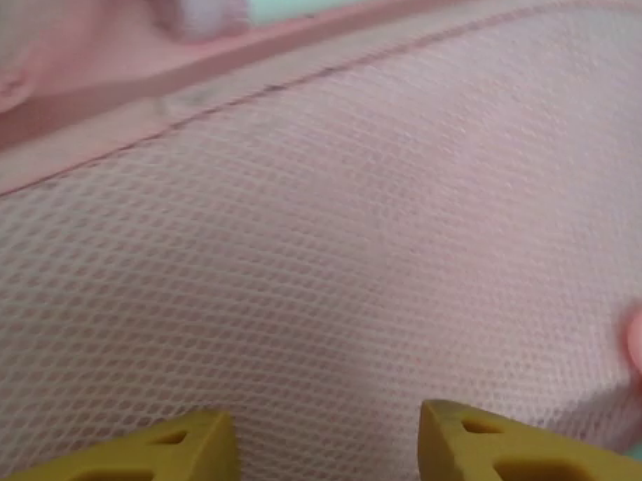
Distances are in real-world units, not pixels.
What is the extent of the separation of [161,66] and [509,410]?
3.69 inches

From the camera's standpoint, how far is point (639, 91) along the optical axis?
0.433ft

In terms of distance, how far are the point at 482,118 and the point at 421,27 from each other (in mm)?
22

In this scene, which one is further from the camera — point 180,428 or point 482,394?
point 482,394

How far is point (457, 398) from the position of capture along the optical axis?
0.357ft

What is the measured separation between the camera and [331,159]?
100mm

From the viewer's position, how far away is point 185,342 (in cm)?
9.0

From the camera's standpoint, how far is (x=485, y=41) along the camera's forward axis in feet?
0.38

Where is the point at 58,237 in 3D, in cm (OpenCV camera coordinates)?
(-4.0, 0.0, 8.3)

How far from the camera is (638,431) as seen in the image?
0.411ft

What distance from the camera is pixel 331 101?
0.10 meters

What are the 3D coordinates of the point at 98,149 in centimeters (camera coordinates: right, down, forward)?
(-3.5, -1.4, 8.5)

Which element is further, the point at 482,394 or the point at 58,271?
the point at 482,394

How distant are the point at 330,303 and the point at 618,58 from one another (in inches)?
3.67

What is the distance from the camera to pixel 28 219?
0.269ft

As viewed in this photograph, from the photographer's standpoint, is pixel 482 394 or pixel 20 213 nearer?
pixel 20 213

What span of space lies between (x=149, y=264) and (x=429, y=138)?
0.06m

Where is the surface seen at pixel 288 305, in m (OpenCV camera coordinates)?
(-0.006, 0.011, 0.097)

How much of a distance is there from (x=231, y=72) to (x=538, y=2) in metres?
0.07

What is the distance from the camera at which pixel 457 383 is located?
4.28 inches

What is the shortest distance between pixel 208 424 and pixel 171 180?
0.127 feet
